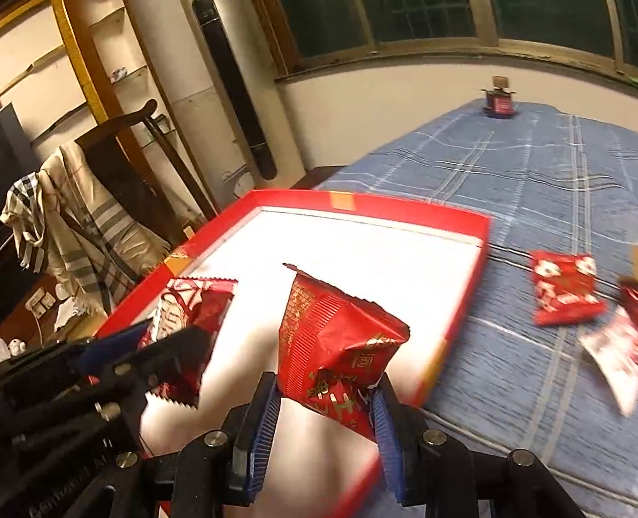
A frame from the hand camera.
From the striped scarf at (69, 217) to the red pouch at (338, 341) it is 0.69 metres.
Between the striped scarf at (69, 217) and the red pouch at (338, 341), the one that comes first in depth is the red pouch.
The camera depth at the surface at (356, 63) is 1.44 metres.
The Euclidean distance from the surface at (283, 207) to the surface at (420, 397) measures 0.26 metres.
Seen from the camera, of the surface at (294, 216) and the surface at (420, 397) the further one is the surface at (294, 216).
The distance from the camera to the surface at (365, 173) is 0.38 metres.
From the look of it, the surface at (283, 207) is 0.34 metres from the camera.
In this image, the depth of the surface at (207, 234) is roughly 0.31 metres.
